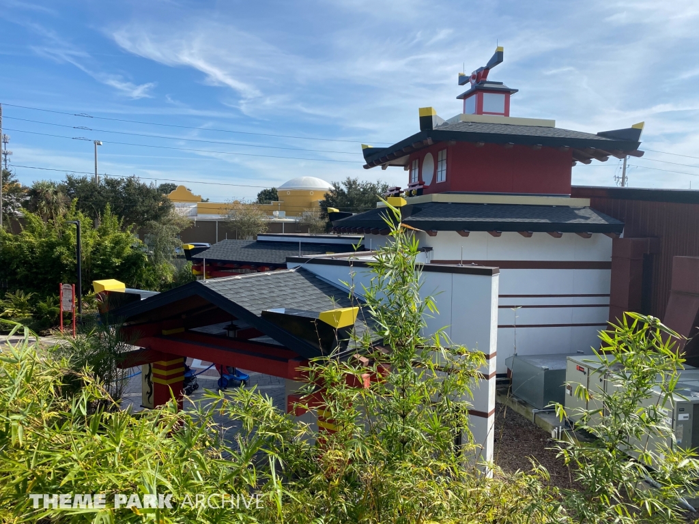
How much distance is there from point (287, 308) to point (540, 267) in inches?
271

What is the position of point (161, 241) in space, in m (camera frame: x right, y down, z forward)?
(-9.05, -1.00, 22.22)

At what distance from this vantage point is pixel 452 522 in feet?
9.06

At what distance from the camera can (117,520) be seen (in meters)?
2.25

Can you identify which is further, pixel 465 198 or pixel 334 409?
pixel 465 198

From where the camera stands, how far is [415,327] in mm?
3717

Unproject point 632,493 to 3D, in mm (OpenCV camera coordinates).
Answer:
(1814, 1485, 2959)

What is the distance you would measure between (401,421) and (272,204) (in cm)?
4753

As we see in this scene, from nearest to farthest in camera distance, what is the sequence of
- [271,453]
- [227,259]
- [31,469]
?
[31,469] < [271,453] < [227,259]

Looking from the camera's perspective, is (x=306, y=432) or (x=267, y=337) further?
(x=267, y=337)

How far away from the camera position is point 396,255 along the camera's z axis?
376 cm

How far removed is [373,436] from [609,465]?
1.53m

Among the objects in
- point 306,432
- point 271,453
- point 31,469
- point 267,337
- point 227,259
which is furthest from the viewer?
point 227,259

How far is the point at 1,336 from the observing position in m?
15.6

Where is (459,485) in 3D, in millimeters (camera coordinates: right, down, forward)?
(762, 1545, 3189)

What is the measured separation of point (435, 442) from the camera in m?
3.42

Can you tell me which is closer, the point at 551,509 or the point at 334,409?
the point at 551,509

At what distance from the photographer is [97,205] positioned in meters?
32.2

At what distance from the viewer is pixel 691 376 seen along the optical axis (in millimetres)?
7668

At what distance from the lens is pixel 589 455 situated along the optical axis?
304cm

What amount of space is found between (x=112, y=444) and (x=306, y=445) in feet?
4.81

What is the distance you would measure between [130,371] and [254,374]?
3.44 meters

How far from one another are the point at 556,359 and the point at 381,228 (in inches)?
186
